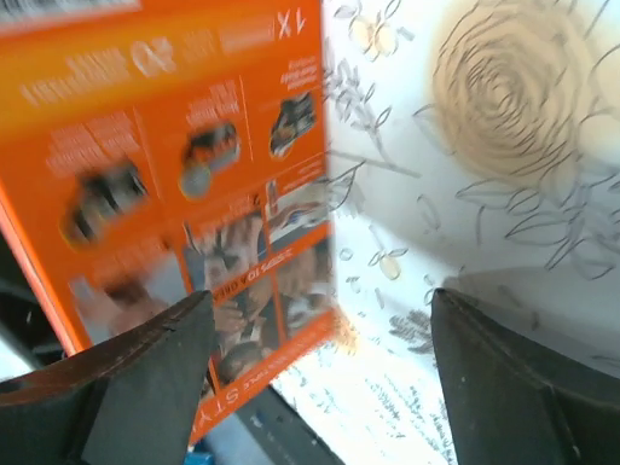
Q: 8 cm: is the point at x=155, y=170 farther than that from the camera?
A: yep
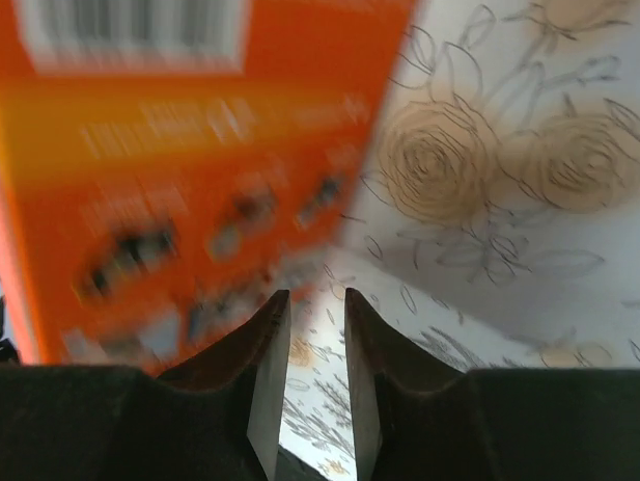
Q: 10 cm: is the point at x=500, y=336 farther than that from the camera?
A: yep
